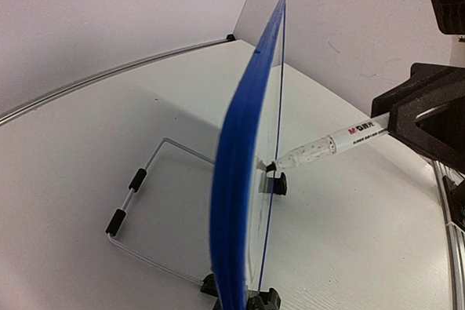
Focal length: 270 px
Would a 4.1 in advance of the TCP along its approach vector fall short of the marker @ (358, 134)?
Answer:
Nope
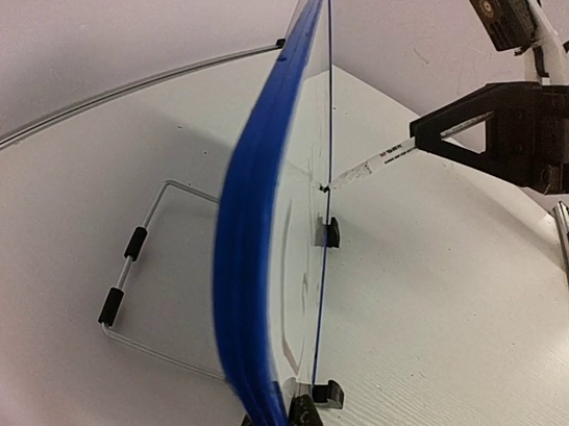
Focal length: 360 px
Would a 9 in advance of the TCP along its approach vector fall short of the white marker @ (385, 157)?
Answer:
Nope
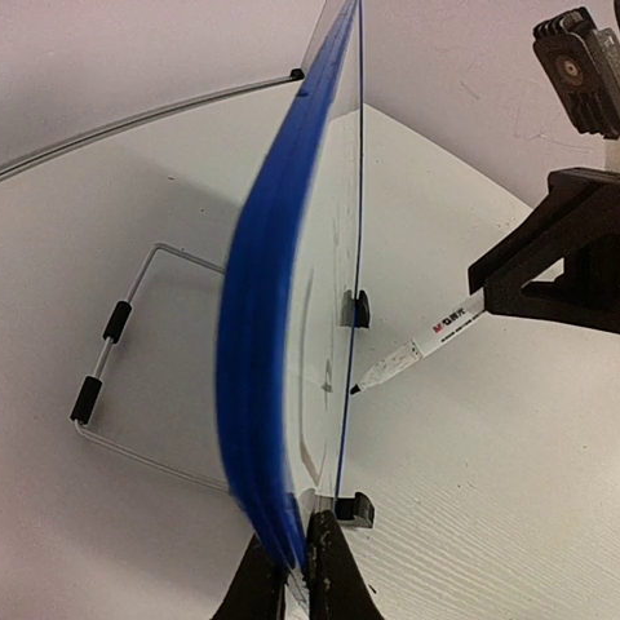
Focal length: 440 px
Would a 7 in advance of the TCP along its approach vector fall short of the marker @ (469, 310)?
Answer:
Nope
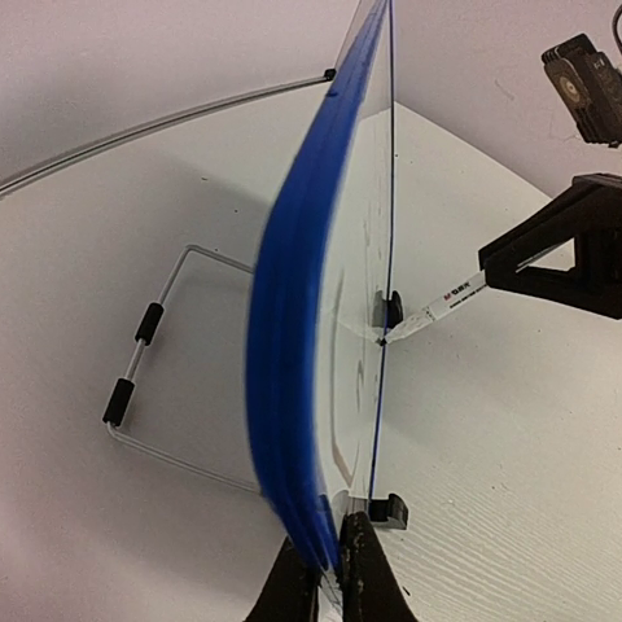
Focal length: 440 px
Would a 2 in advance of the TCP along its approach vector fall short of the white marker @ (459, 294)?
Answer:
Yep
